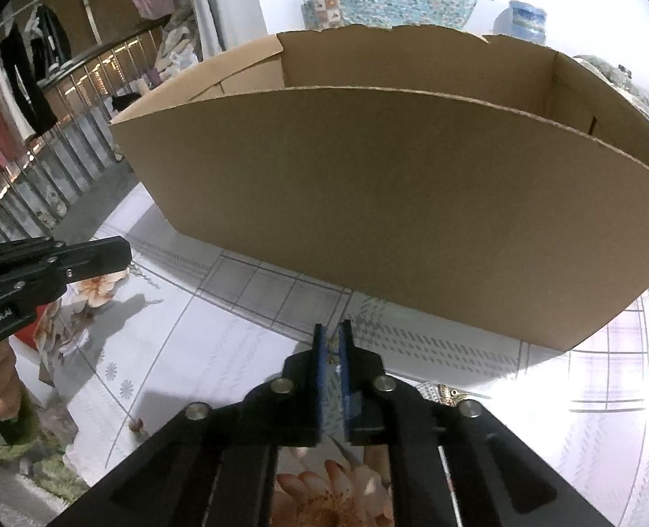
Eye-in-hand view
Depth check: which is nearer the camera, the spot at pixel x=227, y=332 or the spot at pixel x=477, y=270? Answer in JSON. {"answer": "spot at pixel x=477, y=270"}
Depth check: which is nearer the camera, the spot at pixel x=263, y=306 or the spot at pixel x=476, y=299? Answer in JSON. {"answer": "spot at pixel x=476, y=299"}
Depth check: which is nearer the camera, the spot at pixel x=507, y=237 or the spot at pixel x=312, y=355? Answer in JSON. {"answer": "spot at pixel x=507, y=237"}
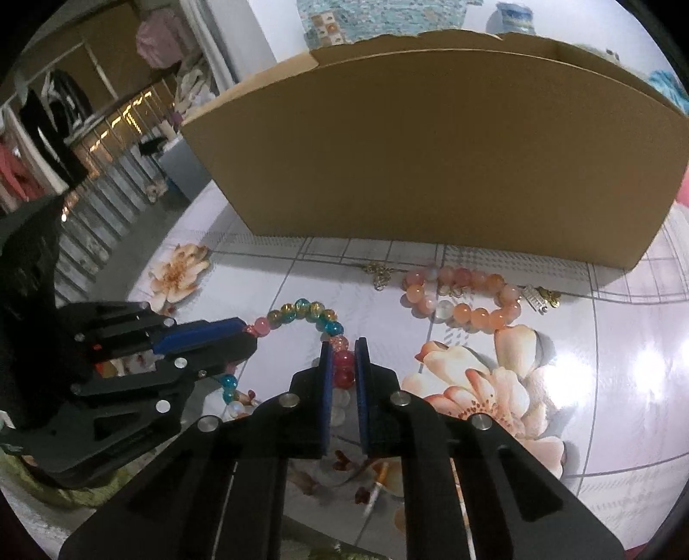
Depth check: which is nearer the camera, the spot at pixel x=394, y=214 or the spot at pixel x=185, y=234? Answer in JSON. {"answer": "spot at pixel x=394, y=214"}
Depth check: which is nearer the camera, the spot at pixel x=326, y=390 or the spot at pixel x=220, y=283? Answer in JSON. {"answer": "spot at pixel x=326, y=390"}
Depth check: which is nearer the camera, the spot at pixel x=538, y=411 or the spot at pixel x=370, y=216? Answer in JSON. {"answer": "spot at pixel x=538, y=411"}
